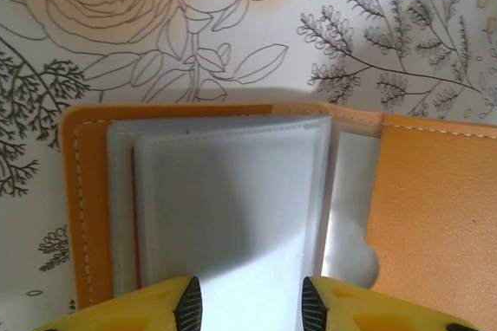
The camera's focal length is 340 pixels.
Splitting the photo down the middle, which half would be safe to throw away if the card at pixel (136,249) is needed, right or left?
right
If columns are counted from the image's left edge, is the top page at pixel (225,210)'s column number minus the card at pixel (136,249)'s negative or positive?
positive
